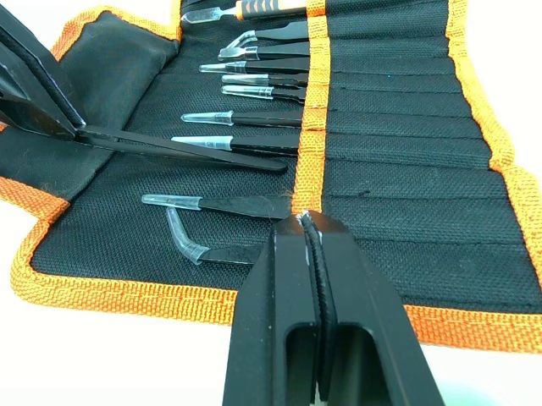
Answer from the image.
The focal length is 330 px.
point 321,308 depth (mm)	62
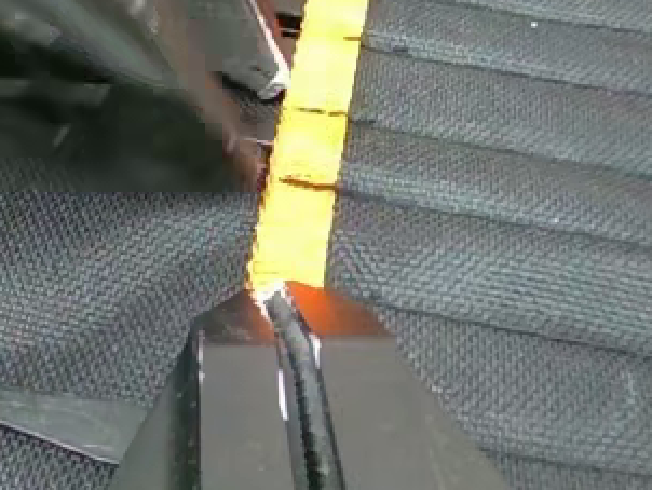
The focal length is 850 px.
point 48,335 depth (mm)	100
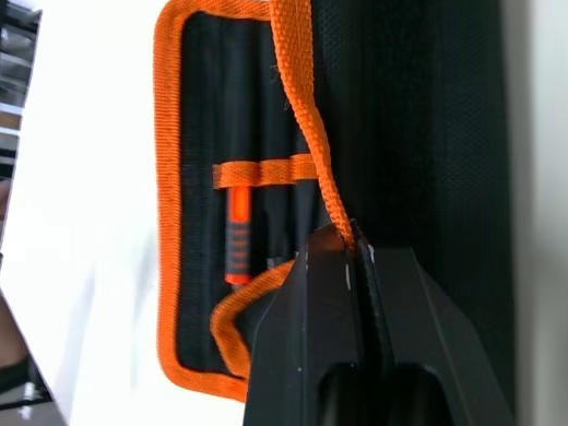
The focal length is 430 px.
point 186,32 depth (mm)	173
